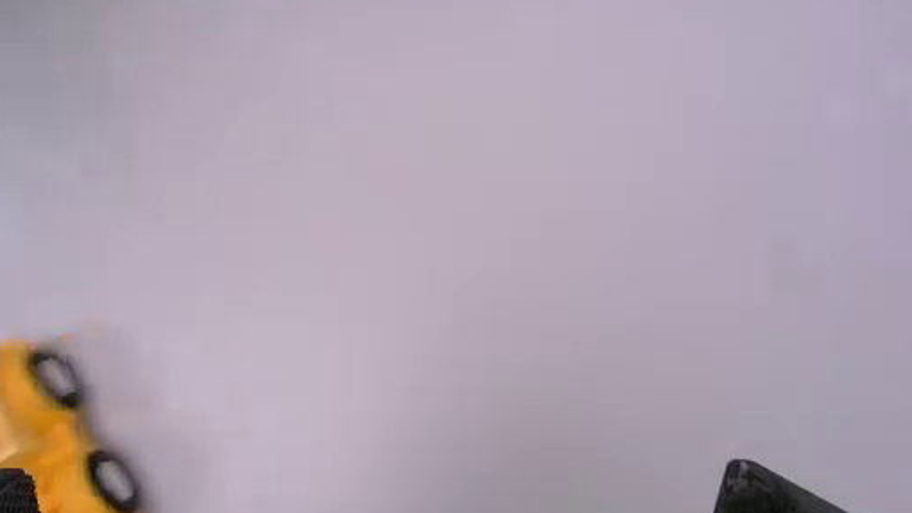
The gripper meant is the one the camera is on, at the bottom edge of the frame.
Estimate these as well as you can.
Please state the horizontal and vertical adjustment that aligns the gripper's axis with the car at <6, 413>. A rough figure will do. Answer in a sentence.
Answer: Go 13cm left and 9cm down.
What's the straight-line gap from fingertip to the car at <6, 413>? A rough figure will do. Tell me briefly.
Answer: 20cm, roughly.
